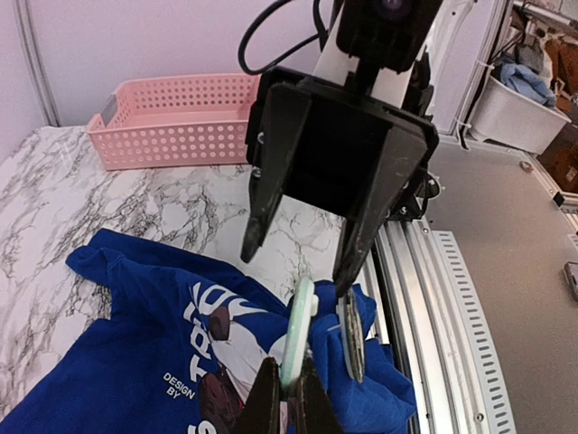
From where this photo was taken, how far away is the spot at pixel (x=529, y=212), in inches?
19.5

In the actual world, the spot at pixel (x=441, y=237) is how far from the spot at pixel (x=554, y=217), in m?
0.349

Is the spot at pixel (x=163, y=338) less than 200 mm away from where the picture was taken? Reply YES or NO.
NO

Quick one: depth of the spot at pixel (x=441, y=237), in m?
0.429

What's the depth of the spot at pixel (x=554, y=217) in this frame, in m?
0.492

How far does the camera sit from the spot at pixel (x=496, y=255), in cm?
40.9

